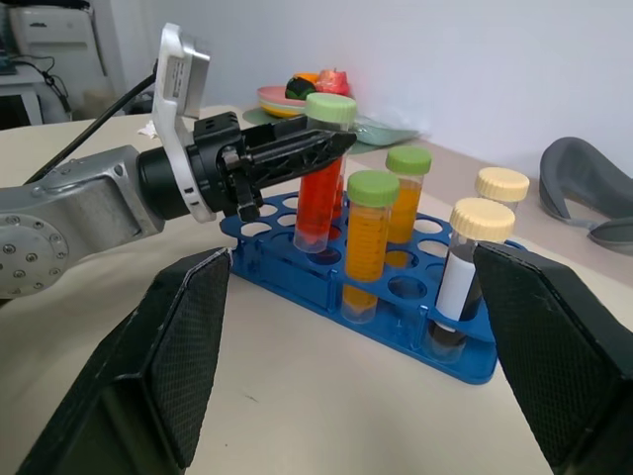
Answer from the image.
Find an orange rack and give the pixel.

This image doesn't seem to have an orange rack in it.

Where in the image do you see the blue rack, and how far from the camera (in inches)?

(x=396, y=327), 11 in

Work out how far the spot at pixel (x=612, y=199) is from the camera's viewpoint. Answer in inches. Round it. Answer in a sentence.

The camera is 19 in from the spot at pixel (x=612, y=199).

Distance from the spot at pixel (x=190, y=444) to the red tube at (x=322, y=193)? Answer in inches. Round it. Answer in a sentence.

It comes to 9 in.

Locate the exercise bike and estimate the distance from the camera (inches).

I don't see an exercise bike.

